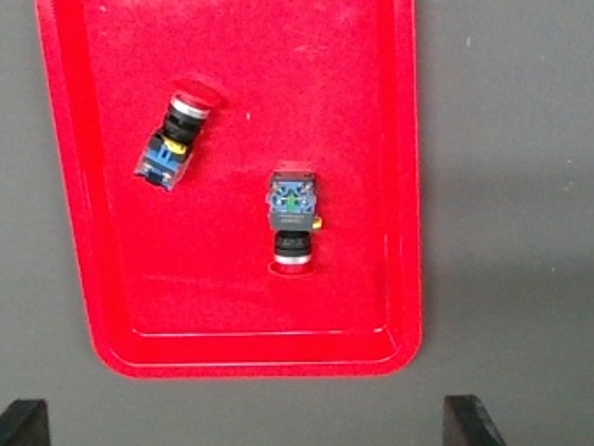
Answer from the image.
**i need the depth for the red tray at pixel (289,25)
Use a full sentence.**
From where the picture was taken, the red tray is about 19.4 inches away.

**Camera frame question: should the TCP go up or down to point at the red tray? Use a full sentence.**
For the fingers to point right at the red tray, the wrist-cam view says move up.

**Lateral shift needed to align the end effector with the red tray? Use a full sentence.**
Centering the tool tip on the red tray calls for a sideways translation of 0.3 inches to the right.

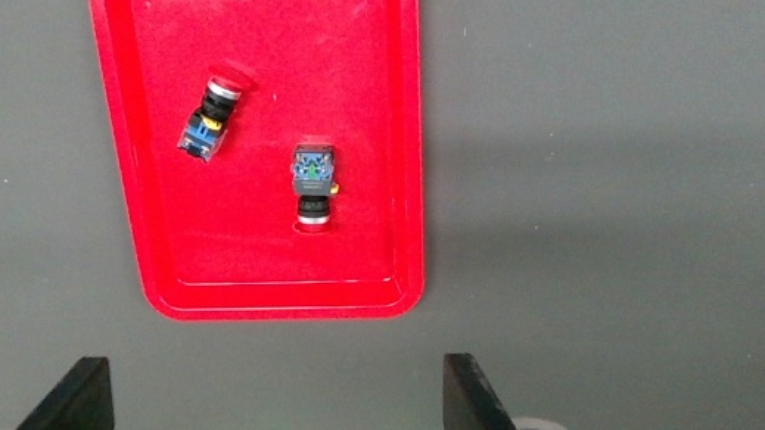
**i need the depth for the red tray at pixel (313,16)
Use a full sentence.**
From where the picture was taken, the red tray is about 18.8 inches away.

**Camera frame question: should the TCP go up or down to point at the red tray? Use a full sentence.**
For the fingers to point right at the red tray, the wrist-cam view says move up.

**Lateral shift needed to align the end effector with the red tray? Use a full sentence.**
Centering the tool tip on the red tray calls for a sideways translation of 0.3 inches to the right.

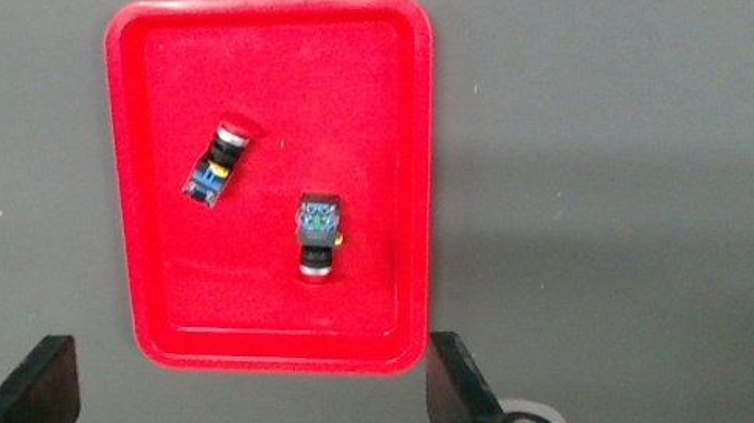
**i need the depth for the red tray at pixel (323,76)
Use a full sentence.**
From where the picture was taken, the red tray is about 20.1 inches away.

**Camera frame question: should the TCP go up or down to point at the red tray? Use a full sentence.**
For the fingers to point right at the red tray, the wrist-cam view says move up.

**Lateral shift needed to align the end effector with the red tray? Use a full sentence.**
Centering the tool tip on the red tray calls for a sideways translation of 1.4 inches to the right.

